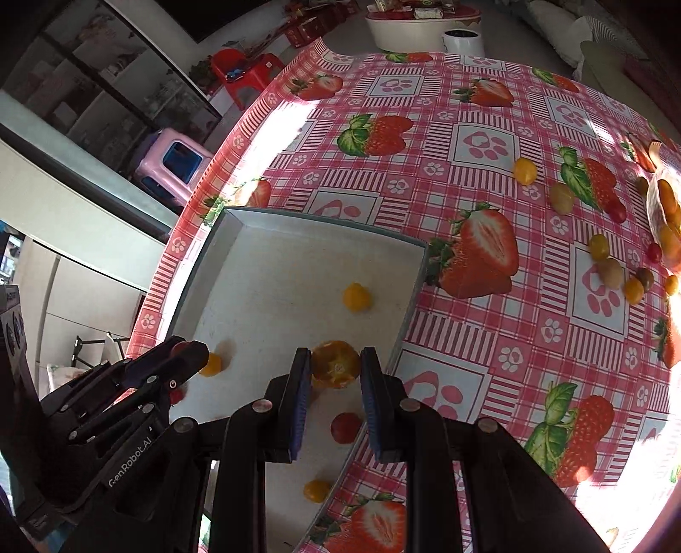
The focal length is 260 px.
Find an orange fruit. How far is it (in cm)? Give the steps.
Location: (335, 369)
Edges: (336, 340), (336, 388)
Apparent size = 388 - 340 = 48 px
Real size ~ 2.2 cm
Depth = focal length * real size / apparent size = 260 * 2.2 / 48 = 11.9 cm
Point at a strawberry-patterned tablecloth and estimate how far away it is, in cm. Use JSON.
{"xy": [481, 145], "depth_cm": 20.2}
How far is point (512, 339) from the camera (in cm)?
15.1
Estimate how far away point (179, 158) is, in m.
1.16
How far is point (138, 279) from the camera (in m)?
1.10
